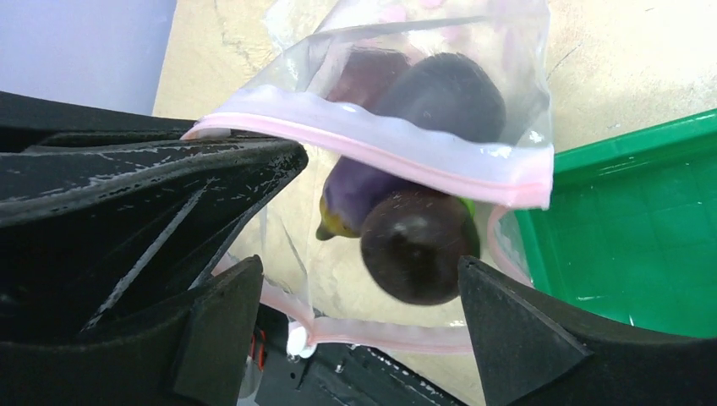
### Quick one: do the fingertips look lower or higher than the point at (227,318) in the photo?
Higher.

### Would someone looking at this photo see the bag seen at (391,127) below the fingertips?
No.

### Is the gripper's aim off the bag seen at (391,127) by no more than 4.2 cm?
No.

